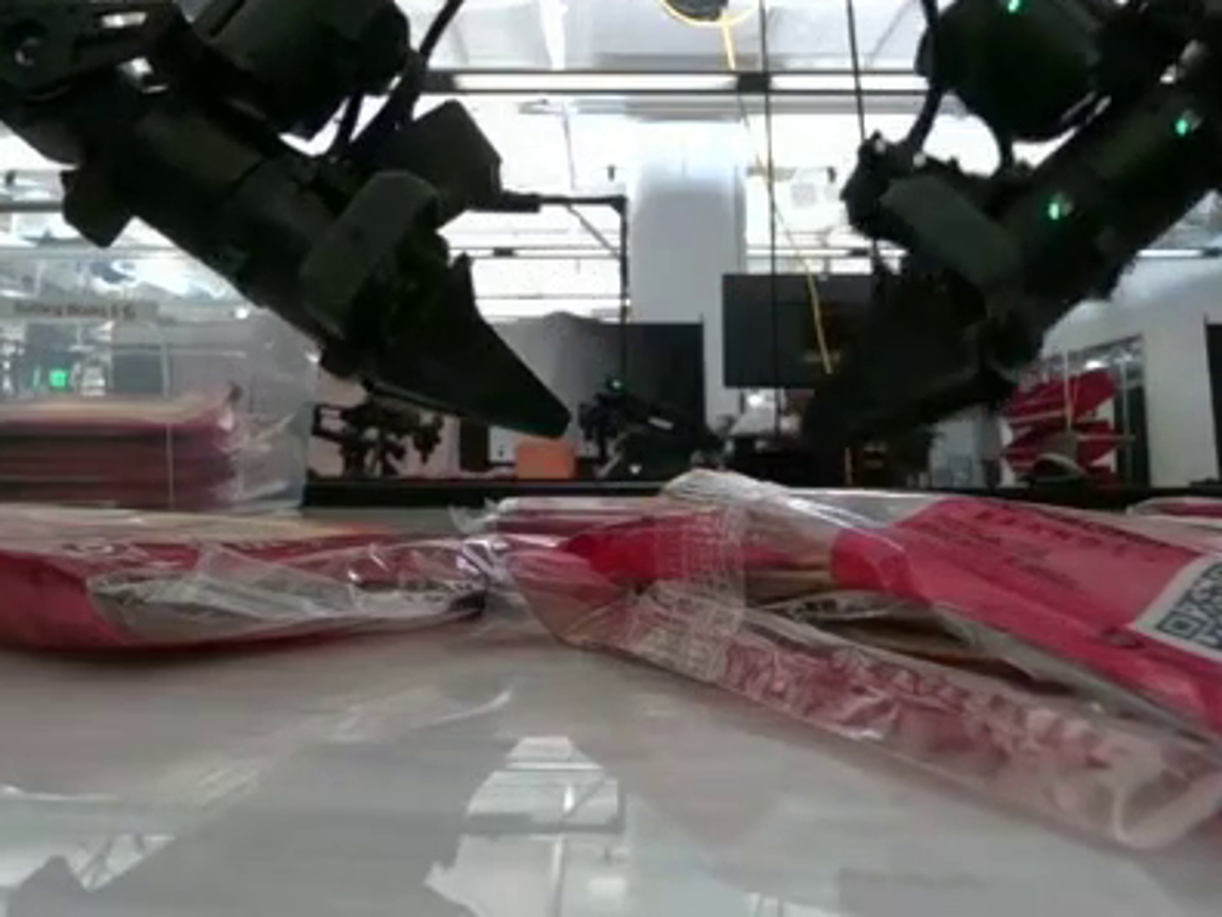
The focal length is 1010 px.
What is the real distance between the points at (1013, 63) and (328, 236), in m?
0.294
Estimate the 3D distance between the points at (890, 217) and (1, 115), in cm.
33.7
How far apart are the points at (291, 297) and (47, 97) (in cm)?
15.8
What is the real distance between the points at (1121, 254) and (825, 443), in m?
0.145
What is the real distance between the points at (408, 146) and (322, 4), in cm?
6.8
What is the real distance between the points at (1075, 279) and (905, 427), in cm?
9.4
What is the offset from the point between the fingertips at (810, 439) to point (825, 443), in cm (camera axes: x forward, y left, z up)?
1.2, -1.0, -0.2
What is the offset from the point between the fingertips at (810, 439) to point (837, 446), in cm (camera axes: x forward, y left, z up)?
1.0, -1.5, -0.4
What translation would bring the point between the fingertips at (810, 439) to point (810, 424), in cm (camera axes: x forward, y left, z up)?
-1.9, 0.4, 0.8
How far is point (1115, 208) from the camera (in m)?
0.406
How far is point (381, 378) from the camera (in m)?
0.374
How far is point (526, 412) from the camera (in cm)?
39.7
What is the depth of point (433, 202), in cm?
33.2
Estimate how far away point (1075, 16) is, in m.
0.420
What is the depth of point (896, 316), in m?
0.418
